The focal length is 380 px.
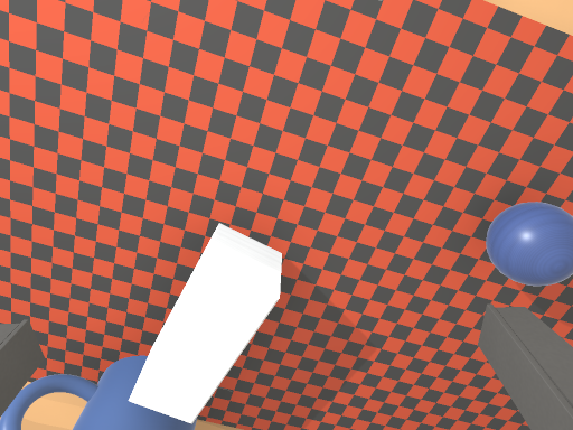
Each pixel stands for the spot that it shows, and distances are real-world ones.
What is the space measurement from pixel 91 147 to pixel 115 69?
1.58 inches

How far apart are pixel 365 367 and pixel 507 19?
0.206 metres

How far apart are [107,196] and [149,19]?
8.8 centimetres

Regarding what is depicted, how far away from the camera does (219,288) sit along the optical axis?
17.0cm

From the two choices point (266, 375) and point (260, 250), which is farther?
point (266, 375)

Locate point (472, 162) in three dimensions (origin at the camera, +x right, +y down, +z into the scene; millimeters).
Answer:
(91, -25, 183)

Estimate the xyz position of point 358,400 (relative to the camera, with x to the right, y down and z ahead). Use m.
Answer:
(0.050, 0.128, 0.261)

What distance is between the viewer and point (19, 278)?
0.720 feet

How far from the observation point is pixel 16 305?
0.228 m

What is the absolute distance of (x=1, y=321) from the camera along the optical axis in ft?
0.770

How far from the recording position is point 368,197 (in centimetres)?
19.2

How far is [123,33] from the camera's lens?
16.1cm

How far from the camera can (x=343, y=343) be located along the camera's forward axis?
9.34 inches

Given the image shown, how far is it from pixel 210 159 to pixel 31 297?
5.68 inches

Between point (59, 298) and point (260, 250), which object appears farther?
point (59, 298)

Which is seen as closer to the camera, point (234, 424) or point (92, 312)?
point (92, 312)

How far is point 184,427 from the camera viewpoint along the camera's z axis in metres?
0.225
